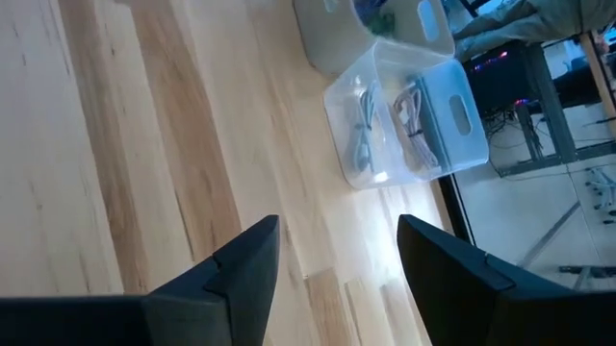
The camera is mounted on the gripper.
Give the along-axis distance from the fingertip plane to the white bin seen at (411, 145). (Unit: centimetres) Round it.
~31 cm.

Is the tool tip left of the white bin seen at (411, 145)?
Yes.

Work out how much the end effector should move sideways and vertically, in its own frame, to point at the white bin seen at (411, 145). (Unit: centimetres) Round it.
12 cm right, 6 cm down.

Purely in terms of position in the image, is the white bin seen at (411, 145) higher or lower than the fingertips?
Higher.

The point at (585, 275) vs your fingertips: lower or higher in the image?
Lower.

